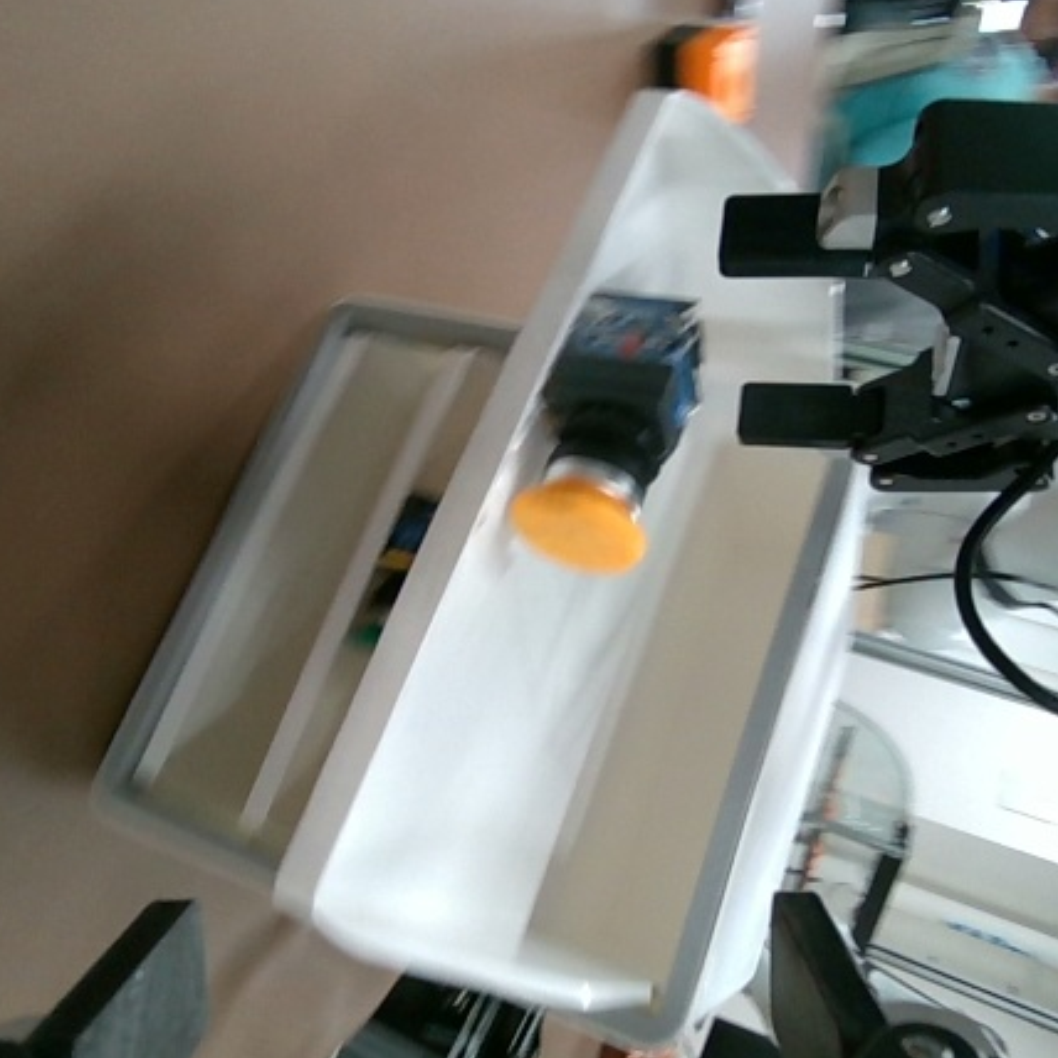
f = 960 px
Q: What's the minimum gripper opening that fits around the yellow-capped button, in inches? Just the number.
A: 1.5
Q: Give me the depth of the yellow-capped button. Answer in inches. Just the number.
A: 10.2
